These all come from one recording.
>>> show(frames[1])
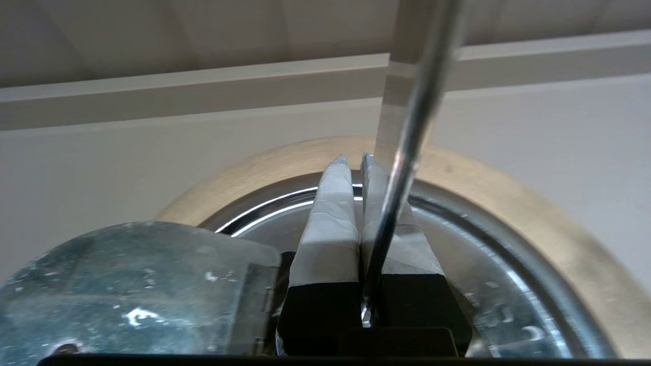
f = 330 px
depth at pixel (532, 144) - 23 centimetres.
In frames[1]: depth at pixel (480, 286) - 17 centimetres.
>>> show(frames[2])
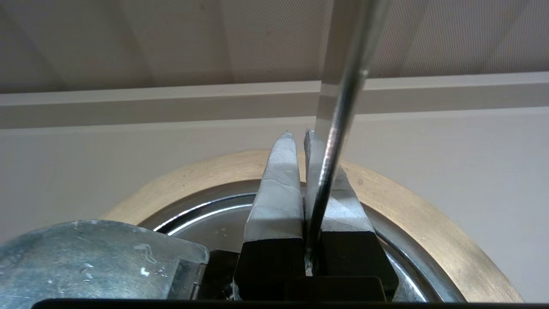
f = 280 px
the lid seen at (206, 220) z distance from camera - 20 centimetres.
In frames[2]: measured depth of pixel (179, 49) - 24 centimetres.
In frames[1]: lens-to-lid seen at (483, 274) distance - 18 centimetres.
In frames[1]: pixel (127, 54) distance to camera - 25 centimetres.
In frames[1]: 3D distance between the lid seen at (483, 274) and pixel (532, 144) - 11 centimetres.
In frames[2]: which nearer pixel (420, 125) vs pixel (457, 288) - Pixel (457, 288).
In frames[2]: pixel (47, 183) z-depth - 23 centimetres.
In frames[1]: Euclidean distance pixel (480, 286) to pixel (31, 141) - 35 centimetres.
